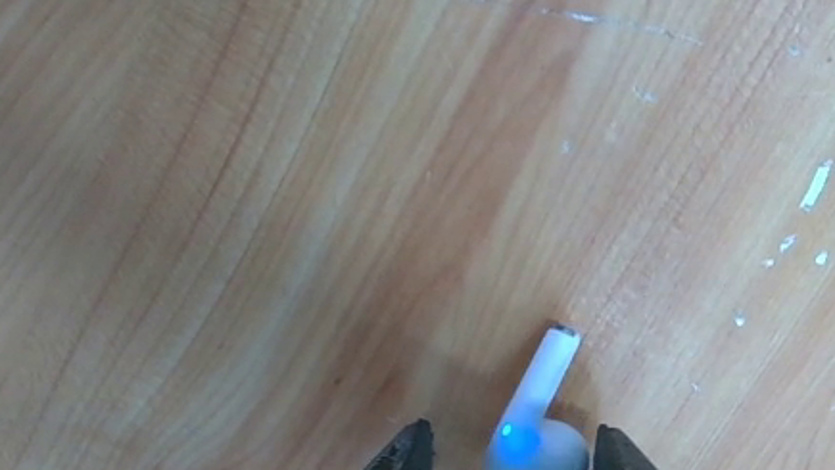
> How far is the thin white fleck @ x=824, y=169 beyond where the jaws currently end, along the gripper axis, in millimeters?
Around 33 millimeters forward.
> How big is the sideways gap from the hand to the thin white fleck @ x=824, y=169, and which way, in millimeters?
Best guess: 54 millimeters to the right.
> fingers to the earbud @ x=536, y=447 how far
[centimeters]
About 0.5 centimeters from the earbud @ x=536, y=447.
